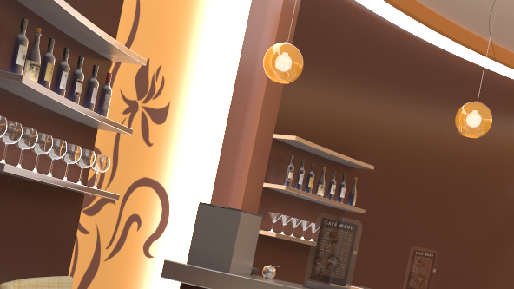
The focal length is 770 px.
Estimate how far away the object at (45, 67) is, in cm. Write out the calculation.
Edges: (53, 38), (43, 86)
Actual size: about 26.0 cm
Size in the image = sqrt((53 - 43)^2 + (86 - 38)^2) = 49 px
Depth = focal length * actual size / size in the image = 770 * 26.0 / 49 = 408.6 cm
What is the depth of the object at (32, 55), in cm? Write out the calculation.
Edges: (39, 27), (30, 79)
Actual size: about 26.9 cm
Size in the image = sqrt((39 - 30)^2 + (79 - 27)^2) = 53 px
Depth = focal length * actual size / size in the image = 770 * 26.9 / 53 = 390.8 cm
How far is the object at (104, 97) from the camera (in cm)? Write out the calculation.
Edges: (109, 72), (101, 115)
Actual size: about 26.9 cm
Size in the image = sqrt((109 - 101)^2 + (115 - 72)^2) = 44 px
Depth = focal length * actual size / size in the image = 770 * 26.9 / 44 = 470.8 cm
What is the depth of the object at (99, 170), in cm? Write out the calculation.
Edges: (109, 156), (93, 188)
Actual size: about 22.3 cm
Size in the image = sqrt((109 - 93)^2 + (188 - 156)^2) = 36 px
Depth = focal length * actual size / size in the image = 770 * 22.3 / 36 = 477.0 cm
